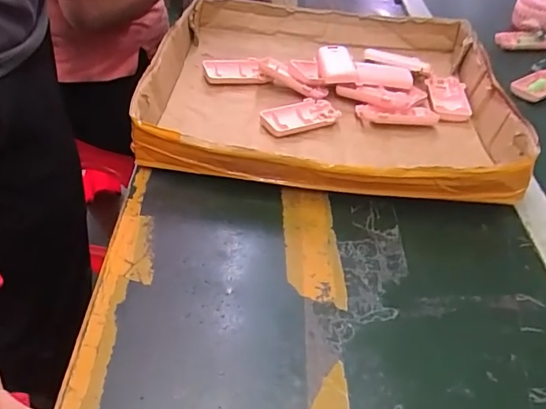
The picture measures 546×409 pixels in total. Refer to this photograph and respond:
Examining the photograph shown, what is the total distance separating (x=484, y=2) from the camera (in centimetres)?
131.2

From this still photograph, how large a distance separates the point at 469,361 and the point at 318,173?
200 millimetres

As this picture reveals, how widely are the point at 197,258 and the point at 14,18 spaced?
256mm

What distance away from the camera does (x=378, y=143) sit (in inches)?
22.66

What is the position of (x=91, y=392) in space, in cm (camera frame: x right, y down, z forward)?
(-12.5, 13.0, 31.6)

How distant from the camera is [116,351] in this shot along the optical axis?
13.32 inches

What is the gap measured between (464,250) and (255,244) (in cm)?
19.5

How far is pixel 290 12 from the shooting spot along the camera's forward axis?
0.68 meters

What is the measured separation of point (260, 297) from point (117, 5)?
48.6cm

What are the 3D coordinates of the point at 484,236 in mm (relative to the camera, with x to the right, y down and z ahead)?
(202, 32, 480)

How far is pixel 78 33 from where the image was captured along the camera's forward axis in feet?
2.36

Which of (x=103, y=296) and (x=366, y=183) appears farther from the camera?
(x=366, y=183)

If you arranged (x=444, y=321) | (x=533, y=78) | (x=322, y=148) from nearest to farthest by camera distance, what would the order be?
(x=444, y=321), (x=322, y=148), (x=533, y=78)

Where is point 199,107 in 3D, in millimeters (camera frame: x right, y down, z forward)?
(-89, -116, 572)

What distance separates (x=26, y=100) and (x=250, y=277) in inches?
10.52

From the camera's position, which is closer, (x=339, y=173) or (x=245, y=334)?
(x=245, y=334)

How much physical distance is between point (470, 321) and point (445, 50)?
1.430 ft

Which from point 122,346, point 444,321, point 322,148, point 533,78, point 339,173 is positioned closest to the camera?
point 122,346

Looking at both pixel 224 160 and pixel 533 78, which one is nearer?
pixel 224 160

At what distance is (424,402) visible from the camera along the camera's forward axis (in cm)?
34.5

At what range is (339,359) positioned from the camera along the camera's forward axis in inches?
14.34

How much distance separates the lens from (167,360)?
0.34 meters

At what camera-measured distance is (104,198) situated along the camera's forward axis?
4.365 ft
